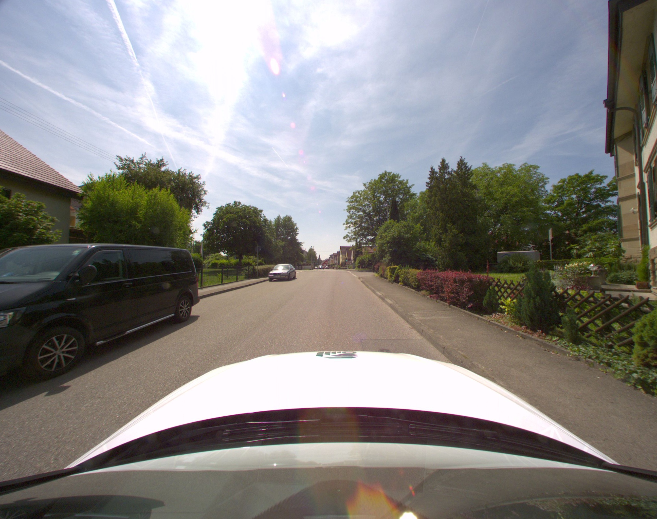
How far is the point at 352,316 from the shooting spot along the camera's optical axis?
6.66 m

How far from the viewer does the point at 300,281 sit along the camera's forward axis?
758 inches

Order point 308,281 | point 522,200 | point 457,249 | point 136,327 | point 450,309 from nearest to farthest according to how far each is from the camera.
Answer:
point 136,327
point 450,309
point 308,281
point 457,249
point 522,200

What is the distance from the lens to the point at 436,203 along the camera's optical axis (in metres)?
23.1

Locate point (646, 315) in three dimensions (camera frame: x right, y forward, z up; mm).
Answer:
(3434, 2697, -617)

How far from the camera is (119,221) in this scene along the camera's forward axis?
14.8m

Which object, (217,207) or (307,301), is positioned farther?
(217,207)

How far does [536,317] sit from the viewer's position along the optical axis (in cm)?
428

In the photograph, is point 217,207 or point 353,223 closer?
point 217,207

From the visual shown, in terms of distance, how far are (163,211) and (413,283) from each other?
1491cm

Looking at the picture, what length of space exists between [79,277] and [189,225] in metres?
17.2

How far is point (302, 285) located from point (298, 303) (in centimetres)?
696

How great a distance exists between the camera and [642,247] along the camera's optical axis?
30.6 ft

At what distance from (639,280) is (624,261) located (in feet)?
12.8

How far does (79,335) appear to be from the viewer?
12.2ft

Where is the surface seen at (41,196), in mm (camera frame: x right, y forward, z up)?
(-16151, 13610, 3350)

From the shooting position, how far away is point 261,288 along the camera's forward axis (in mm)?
14545

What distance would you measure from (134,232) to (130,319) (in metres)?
12.8

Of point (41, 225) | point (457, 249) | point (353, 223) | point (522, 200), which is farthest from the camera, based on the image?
point (353, 223)

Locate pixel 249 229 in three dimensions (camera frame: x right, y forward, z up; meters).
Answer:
(-10.66, 31.48, 3.65)

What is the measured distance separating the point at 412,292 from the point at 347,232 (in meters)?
38.0

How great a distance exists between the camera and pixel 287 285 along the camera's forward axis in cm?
1606

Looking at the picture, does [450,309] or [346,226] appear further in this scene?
[346,226]
